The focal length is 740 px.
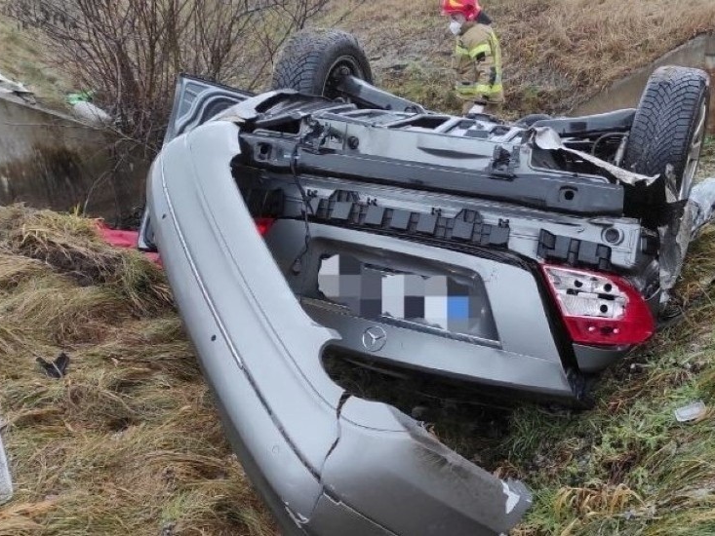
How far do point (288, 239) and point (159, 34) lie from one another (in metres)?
3.84

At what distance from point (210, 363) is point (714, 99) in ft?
22.0

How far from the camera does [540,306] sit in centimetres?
237

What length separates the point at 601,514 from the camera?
2128 mm

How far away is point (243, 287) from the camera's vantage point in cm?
209

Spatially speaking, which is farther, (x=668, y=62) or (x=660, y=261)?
(x=668, y=62)

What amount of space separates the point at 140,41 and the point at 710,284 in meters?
4.62

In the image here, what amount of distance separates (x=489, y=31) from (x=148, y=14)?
8.96 feet

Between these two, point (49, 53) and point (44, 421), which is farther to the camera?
point (49, 53)

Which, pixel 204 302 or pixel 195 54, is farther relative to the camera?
pixel 195 54

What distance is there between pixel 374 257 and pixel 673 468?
1141 mm

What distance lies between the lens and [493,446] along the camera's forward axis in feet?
9.22

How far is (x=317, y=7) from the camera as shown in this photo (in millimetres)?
6713

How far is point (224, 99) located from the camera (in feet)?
12.6

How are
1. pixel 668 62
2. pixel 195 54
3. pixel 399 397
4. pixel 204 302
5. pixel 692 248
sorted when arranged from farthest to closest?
1. pixel 668 62
2. pixel 195 54
3. pixel 692 248
4. pixel 399 397
5. pixel 204 302

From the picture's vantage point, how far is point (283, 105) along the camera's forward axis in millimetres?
3359

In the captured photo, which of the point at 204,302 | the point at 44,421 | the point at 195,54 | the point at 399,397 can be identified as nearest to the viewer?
the point at 204,302

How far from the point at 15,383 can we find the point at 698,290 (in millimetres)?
2842

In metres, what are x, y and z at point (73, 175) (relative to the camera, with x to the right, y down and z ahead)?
(-2.36, -0.77, 6.09)

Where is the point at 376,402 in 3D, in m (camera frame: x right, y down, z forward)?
(0.05, 0.33, 1.81)

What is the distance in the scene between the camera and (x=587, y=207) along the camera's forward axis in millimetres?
2379

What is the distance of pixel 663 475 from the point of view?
2205mm

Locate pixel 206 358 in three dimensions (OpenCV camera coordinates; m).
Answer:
(-0.42, 0.25, 2.04)
